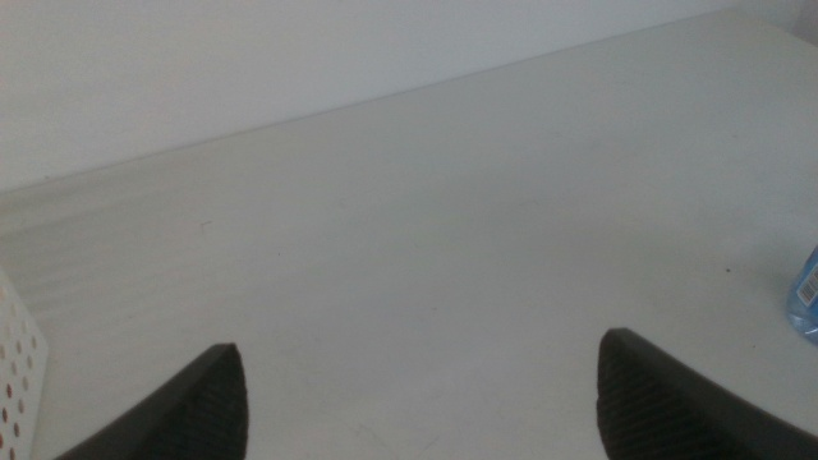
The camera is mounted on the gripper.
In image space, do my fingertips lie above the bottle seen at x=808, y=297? No.
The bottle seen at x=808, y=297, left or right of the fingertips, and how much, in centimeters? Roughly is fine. 26 cm to the right.
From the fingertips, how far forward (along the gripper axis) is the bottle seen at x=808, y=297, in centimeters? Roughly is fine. 25 cm.
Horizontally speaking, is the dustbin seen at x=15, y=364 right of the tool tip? No.
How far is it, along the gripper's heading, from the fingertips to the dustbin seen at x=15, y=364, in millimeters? 190 mm.
